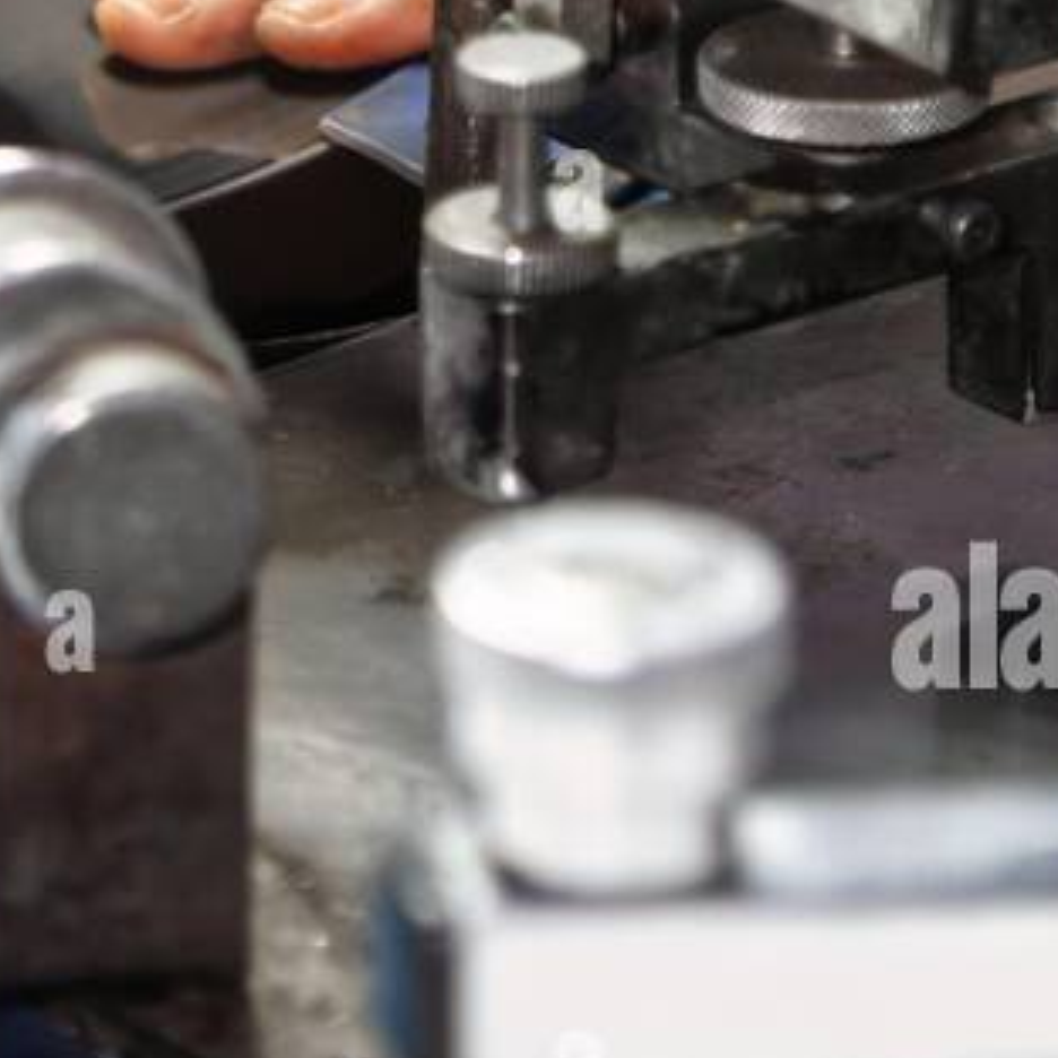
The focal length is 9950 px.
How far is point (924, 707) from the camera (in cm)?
123.4
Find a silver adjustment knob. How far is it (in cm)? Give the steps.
Pixel: (608, 686)
Endpoints: (591, 890), (625, 503)
Size in the image = sqrt((625 - 591)^2 + (890 - 503)^2) = 388 px
Real size ≈ 3.9 cm
Distance = focal length * real size / size in the image = 9950 * 3.9 / 388 = 100.0 cm
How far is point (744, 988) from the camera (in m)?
1.01
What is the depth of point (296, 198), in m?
1.38
